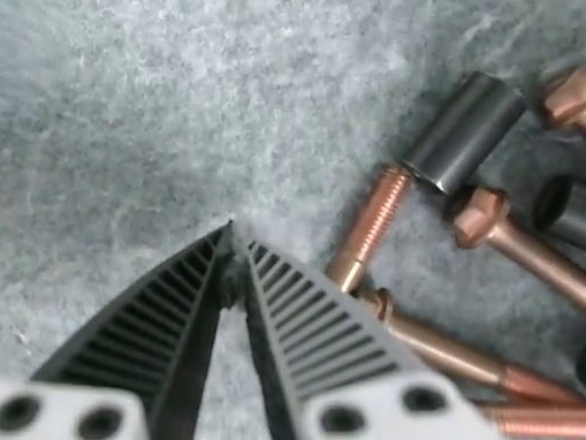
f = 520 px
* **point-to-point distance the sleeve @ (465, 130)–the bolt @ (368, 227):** 0.037m.
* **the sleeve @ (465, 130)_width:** 0.017m.
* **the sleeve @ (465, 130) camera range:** 0.141m.
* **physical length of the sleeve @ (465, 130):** 0.034m.
